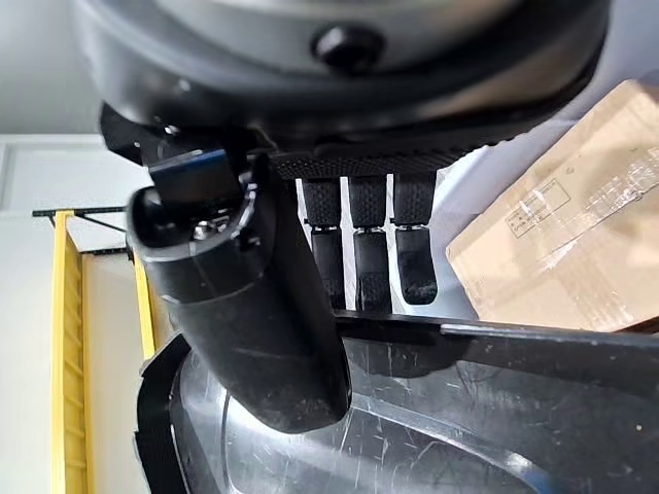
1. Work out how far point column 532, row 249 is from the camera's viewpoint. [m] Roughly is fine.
Estimated at 0.40 meters.
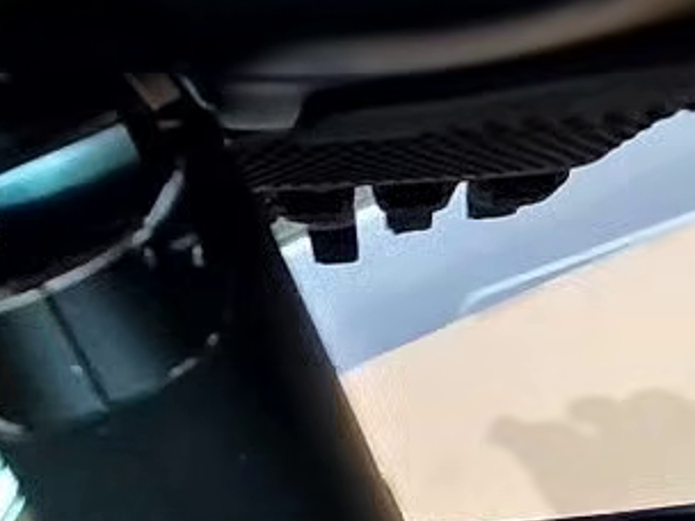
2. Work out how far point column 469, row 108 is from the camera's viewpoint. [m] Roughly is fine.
Estimated at 0.07 meters.
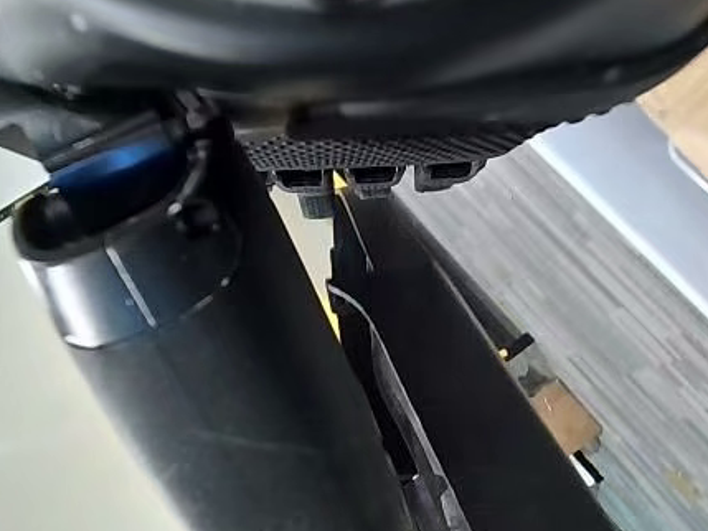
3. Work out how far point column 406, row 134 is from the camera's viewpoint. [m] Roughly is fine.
Estimated at 0.07 meters.
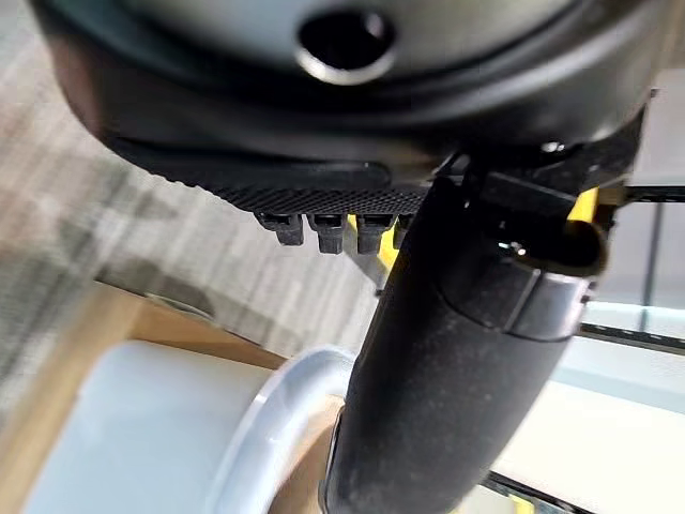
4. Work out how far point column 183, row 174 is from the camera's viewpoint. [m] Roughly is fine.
Estimated at 0.07 meters.
